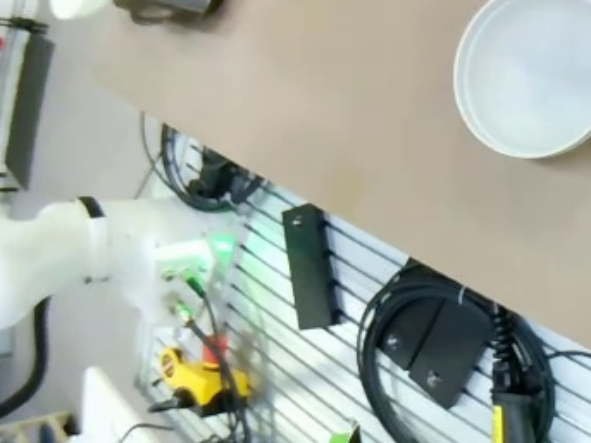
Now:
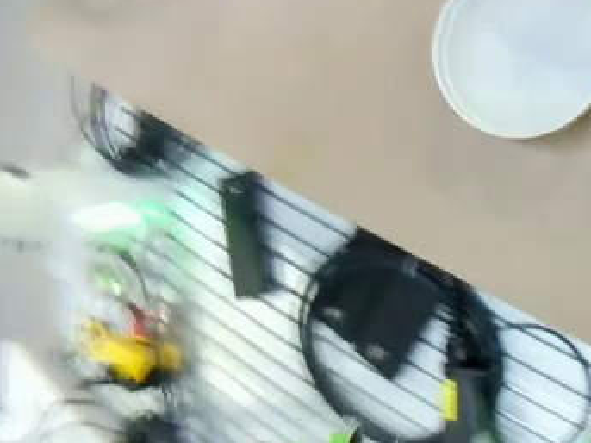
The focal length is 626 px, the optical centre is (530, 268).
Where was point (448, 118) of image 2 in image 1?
[476, 145]
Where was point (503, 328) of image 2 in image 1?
[552, 356]
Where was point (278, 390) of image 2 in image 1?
[341, 418]
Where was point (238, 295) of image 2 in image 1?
[303, 325]
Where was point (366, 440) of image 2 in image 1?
out of view
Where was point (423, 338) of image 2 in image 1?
[477, 367]
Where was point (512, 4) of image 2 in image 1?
[529, 32]
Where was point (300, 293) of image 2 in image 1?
[359, 323]
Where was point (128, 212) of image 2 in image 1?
[197, 244]
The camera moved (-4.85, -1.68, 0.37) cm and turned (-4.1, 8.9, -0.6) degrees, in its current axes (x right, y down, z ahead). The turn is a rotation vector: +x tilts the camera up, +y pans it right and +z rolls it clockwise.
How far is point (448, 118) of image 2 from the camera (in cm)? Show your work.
In image 1: (476, 145)
Lens distortion: small
With the camera's turn undone = (476, 145) rotated by (4.1, -8.9, 0.6) degrees = (376, 93)
Parallax in x = 376 − 448 = -72 px
Pixels from centre = 376 − 530 = -154 px
Depth = (focal length × move right − pixels from centre × move ahead) / parallax = (626 × (-4.85) − (-154) × 0.37) / (-72) = (-3036.1 − (-56.98)) / (-72) = -2979.12 / (-72) = 41.4 cm
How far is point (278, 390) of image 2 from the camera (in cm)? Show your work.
In image 1: (341, 418)
Lens distortion: too large to triangulate
Depth by eye ≈ 68.1 cm
